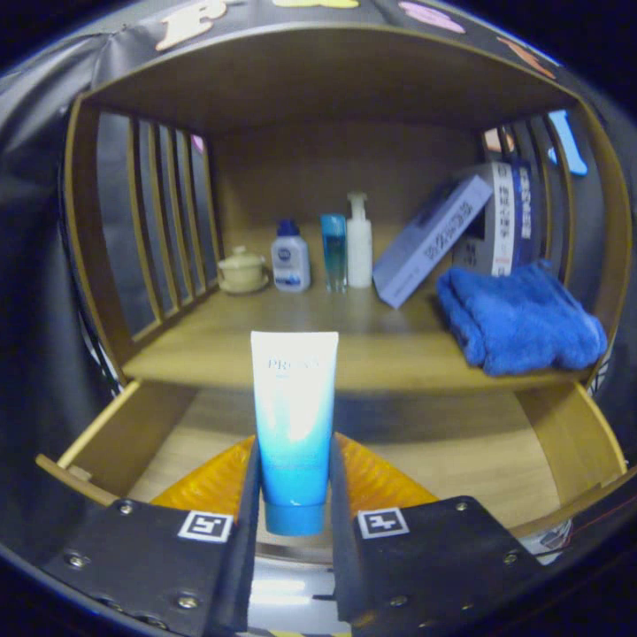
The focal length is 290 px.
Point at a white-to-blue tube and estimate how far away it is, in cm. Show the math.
Position in the image: (293, 425)
Edges: (257, 434), (331, 434)
Apparent size = 331 - 257 = 74 px
Real size ≈ 3.3 cm
Distance from the camera = focal length · real size / apparent size = 290 · 3.3 / 74 = 12.9 cm
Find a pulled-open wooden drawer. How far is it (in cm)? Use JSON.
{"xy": [126, 439], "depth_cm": 25.1}
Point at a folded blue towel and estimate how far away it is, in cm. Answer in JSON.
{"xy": [516, 323], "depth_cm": 20.6}
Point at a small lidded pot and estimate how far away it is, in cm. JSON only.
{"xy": [242, 271], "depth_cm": 46.7}
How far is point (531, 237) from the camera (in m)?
0.266
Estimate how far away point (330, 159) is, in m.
0.414
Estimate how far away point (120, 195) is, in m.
0.493
